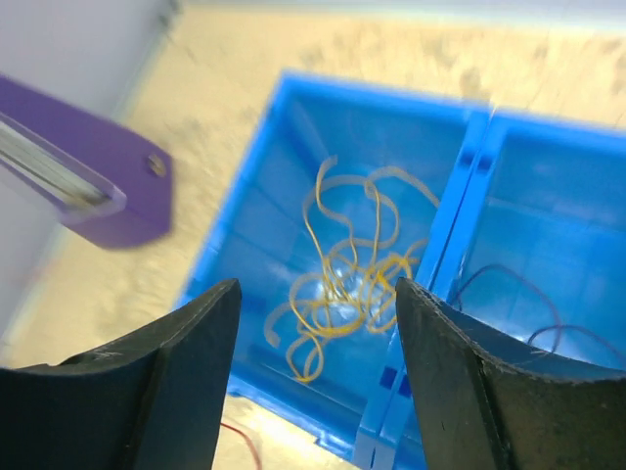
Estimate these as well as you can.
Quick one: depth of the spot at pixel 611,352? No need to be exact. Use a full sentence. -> The z-distance from the camera to the spot at pixel 611,352 is 0.27 meters.
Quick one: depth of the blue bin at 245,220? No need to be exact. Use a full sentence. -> The z-distance from the camera to the blue bin at 245,220 is 0.28 meters.
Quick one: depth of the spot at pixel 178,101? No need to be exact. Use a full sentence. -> The z-distance from the camera to the spot at pixel 178,101 is 0.47 meters.
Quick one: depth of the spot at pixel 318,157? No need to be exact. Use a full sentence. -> The z-distance from the camera to the spot at pixel 318,157 is 0.35 meters.
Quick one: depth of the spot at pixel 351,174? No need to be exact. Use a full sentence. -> The z-distance from the camera to the spot at pixel 351,174 is 0.37 meters.
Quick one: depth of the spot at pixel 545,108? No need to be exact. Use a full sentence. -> The z-distance from the camera to the spot at pixel 545,108 is 0.34 meters.
